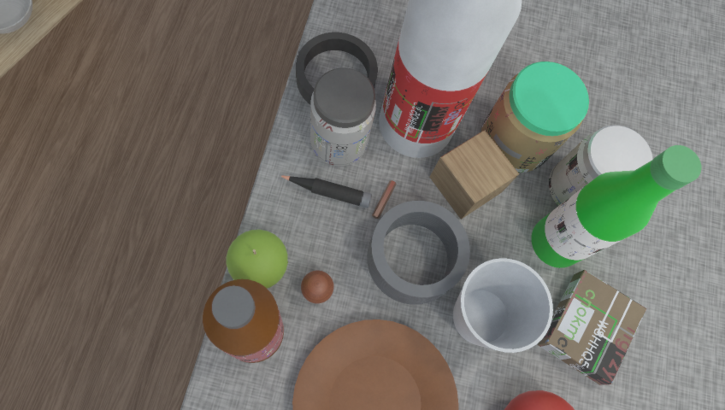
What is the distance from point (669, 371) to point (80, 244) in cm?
114.0

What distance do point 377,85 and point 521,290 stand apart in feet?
0.949

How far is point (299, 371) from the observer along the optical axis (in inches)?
22.67

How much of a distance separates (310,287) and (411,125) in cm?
19.4

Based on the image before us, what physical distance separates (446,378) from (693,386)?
26.8 centimetres

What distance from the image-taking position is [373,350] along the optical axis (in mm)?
596

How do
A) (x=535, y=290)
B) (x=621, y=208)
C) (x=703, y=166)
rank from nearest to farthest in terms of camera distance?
1. (x=621, y=208)
2. (x=535, y=290)
3. (x=703, y=166)

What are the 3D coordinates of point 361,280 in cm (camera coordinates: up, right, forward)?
(-8.0, -0.1, 62.4)

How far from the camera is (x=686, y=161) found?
0.440m

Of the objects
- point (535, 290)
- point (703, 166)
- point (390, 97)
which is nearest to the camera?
point (535, 290)

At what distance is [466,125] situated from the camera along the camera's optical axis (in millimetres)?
693

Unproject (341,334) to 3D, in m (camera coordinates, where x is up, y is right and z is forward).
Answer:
(-0.130, -0.021, 0.591)

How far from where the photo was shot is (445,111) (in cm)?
56.6

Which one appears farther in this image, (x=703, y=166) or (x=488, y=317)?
(x=703, y=166)

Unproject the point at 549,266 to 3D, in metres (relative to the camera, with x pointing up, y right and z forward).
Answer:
(-0.068, 0.205, 0.647)

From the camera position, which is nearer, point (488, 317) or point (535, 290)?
point (535, 290)

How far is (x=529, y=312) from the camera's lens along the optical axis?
0.579 m

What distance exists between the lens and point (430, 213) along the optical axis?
60.5cm

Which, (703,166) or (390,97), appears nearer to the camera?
(390,97)

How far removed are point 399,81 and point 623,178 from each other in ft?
0.711

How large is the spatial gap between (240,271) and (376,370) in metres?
0.169

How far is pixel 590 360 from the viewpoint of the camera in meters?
0.593

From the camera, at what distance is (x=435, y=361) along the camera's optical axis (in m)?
0.592
